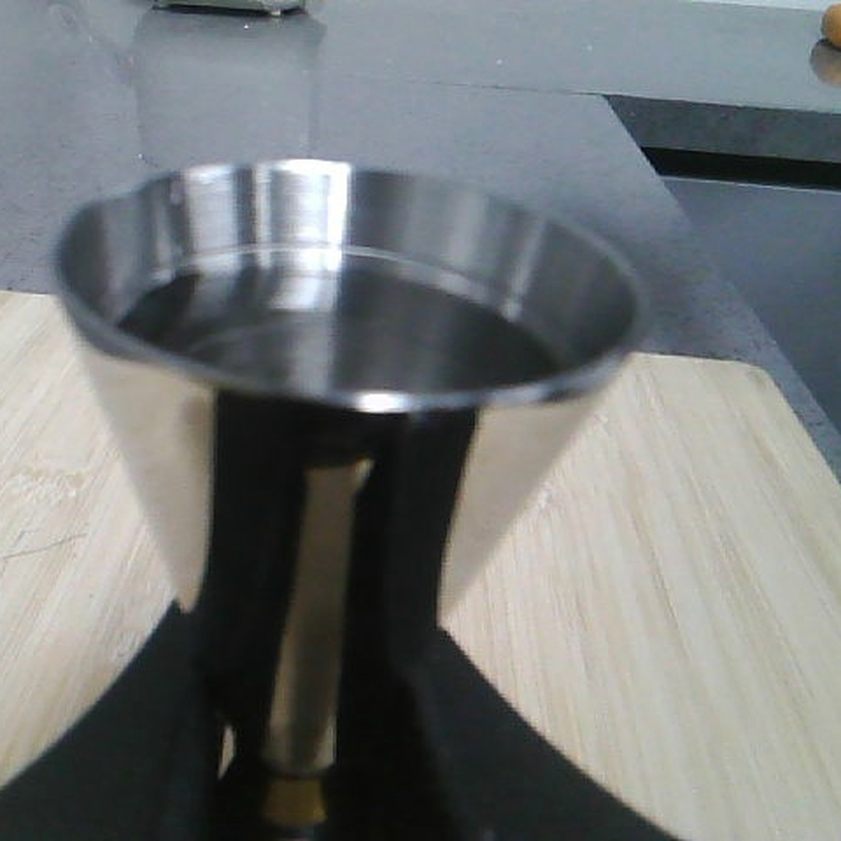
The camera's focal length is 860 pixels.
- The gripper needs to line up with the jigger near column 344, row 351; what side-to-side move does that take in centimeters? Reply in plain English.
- Measured left/right from the fingertips, the jigger near column 344, row 351 sits 0.5 cm to the right.
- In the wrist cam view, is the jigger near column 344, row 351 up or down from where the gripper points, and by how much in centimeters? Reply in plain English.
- To line the gripper up with the jigger near column 344, row 351 in its own frame, it must move 4.3 cm up.
